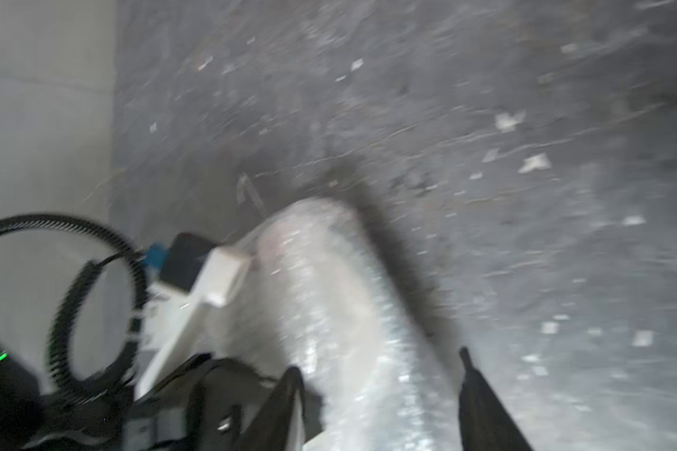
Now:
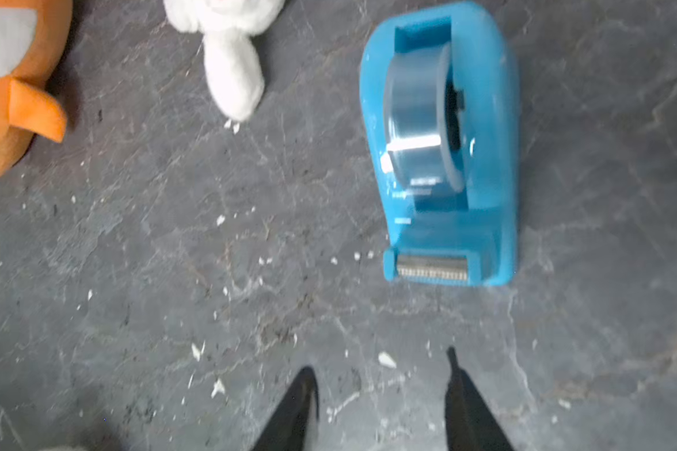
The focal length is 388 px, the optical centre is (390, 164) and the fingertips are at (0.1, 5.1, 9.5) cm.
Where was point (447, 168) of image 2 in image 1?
out of view
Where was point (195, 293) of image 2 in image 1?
[515, 54]
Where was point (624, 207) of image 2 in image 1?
out of view
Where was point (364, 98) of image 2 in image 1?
out of view
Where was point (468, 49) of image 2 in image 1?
out of view
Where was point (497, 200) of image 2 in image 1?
out of view
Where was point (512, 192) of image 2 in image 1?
out of view
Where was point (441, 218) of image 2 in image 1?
out of view
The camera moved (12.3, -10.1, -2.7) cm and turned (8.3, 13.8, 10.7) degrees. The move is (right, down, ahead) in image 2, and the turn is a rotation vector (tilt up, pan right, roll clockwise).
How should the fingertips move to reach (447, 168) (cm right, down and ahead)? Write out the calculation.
Match in image 1: out of view, so can't triangulate
Depth: about 12.7 cm
Right of the camera = (x - centre x) * depth / focal length = (447 - 390) * 12.7 / 388 = 1.9 cm
Down from the camera = (y - centre y) * depth / focal length = (168 - 164) * 12.7 / 388 = 0.1 cm
From the fingertips = (right, down, depth) - fingertips = (1.9, 0.1, 12.7) - (0.1, 5.1, 9.5) = (1.8, -5.0, 3.2) cm
Is that point where the fingertips would close? no
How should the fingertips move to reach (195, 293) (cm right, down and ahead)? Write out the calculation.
Match in image 1: (515, 54)
Lens distortion: small
Without the rotation = (515, 54) rotated by (-8.3, -13.8, -10.7) degrees = (400, 105)
Shift in x = 400 - 195 = 205 px
Pixels from centre = 400 - 390 = 10 px
Depth = (focal length * move right - pixels from centre * move ahead) / shift = (388 * 12.3 - 10 * (-2.7)) / 205 = (4772.4 - (-27)) / 205 = 4799.4 / 205 = 23.4 cm
Right of the camera: about -11.7 cm
Down from the camera: about 7.3 cm
From the fingertips = (right, down, depth) - fingertips = (-11.7, 7.3, 23.4) - (0.1, 5.1, 9.5) = (-11.8, 2.2, 13.9) cm
Is that point where the fingertips would close? no
